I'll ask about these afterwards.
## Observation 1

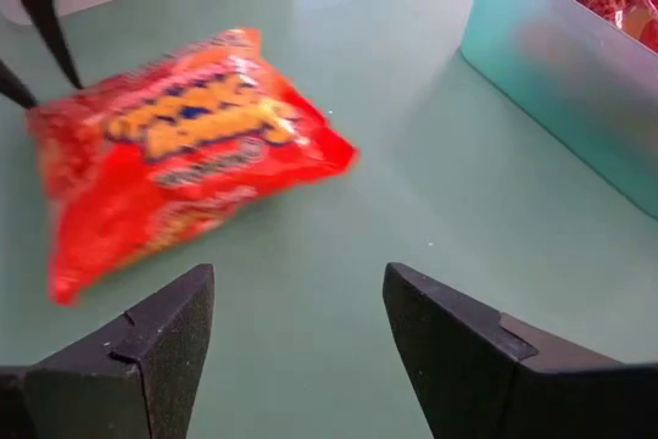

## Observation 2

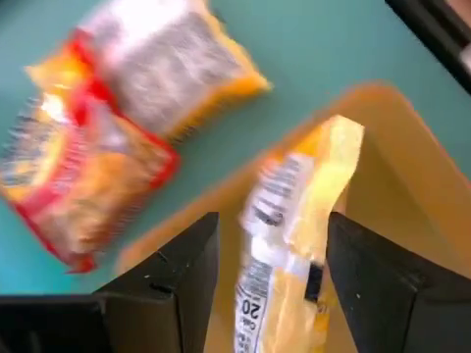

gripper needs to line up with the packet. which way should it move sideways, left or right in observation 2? left
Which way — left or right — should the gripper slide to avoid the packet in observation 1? right
